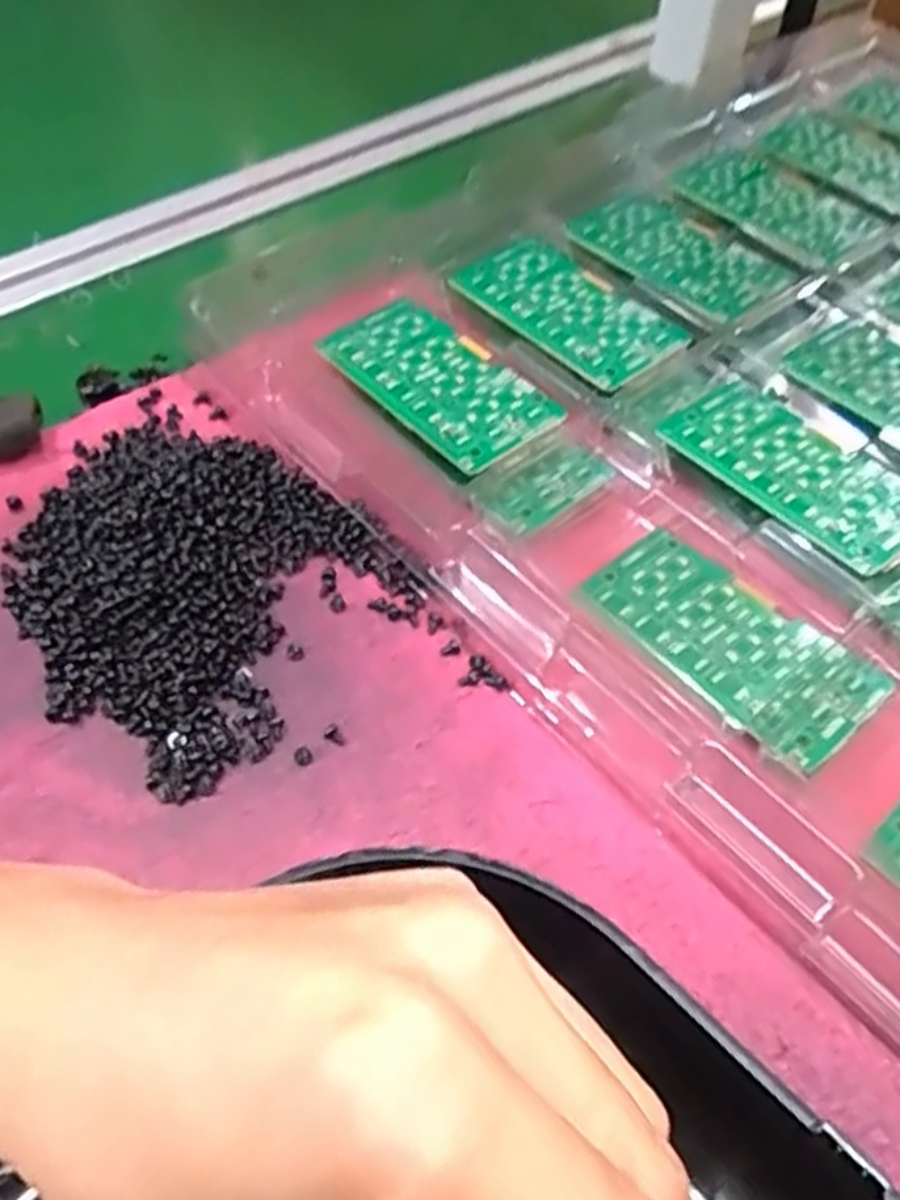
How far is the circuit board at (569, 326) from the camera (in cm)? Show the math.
Endpoints: (486, 254), (655, 366)
True span ≈ 8.2 cm
Apparent span = √((655 - 486)² + (366 - 254)²) = 203 px
Focal length ≈ 950 px
Distance = focal length · true span / apparent span = 950 · 8.2 / 203 = 38.4 cm
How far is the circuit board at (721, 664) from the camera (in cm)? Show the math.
Endpoints: (618, 555), (854, 734)
True span ≈ 9.5 cm
Apparent span = √((854 - 618)² + (734 - 555)²) = 296 px
Distance = focal length · true span / apparent span = 950 · 9.5 / 296 = 30.5 cm
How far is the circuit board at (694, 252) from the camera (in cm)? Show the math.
Endpoints: (585, 212), (760, 305)
True span ≈ 8.7 cm
Apparent span = √((760 - 585)² + (305 - 212)²) = 198 px
Distance = focal length · true span / apparent span = 950 · 8.7 / 198 = 41.7 cm
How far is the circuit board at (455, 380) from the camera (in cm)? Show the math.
Endpoints: (363, 316), (520, 447)
True span ≈ 7.7 cm
Apparent span = √((520 - 363)² + (447 - 316)²) = 204 px
Distance = focal length · true span / apparent span = 950 · 7.7 / 204 = 35.9 cm
